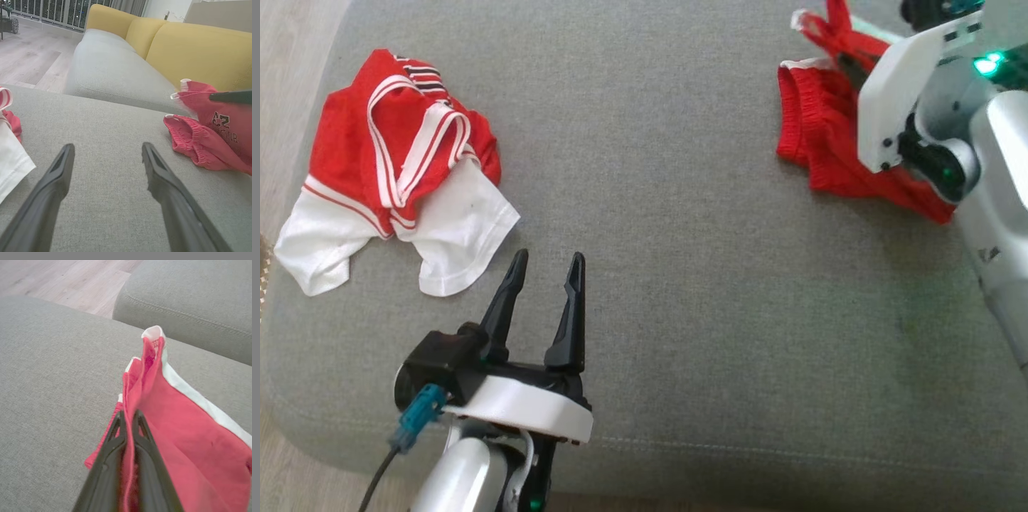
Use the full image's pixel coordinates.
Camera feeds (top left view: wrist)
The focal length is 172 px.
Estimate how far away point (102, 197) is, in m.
0.215
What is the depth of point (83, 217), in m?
0.191
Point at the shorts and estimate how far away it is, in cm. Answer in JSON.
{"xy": [219, 146], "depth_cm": 29.2}
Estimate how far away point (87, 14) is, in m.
3.415
